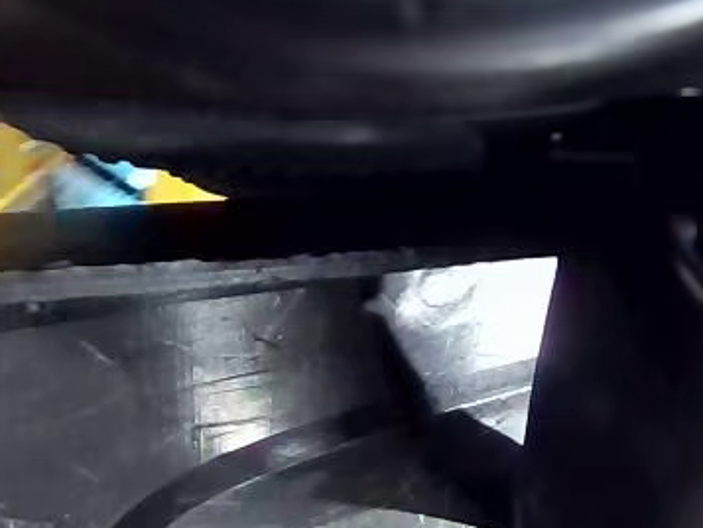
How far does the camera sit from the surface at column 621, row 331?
Maybe 2.3 in.
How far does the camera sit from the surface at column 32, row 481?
Maybe 3.8 in.
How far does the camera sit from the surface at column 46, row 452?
Maybe 3.7 in.
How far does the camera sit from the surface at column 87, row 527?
Maybe 3.9 in.
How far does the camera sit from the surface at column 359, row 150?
Maybe 2.6 in.
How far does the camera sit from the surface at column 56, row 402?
Maybe 3.6 in.
